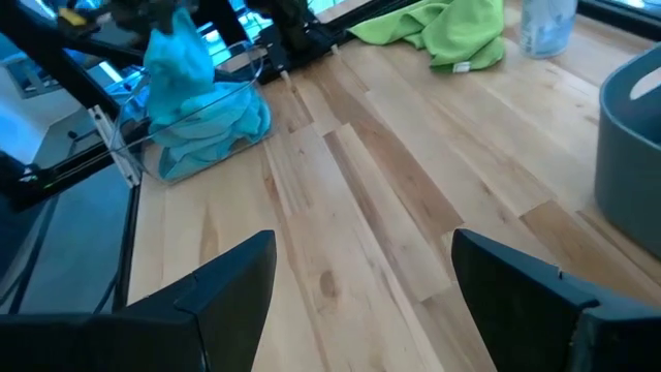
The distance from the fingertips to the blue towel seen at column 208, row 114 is 43.8 centimetres.
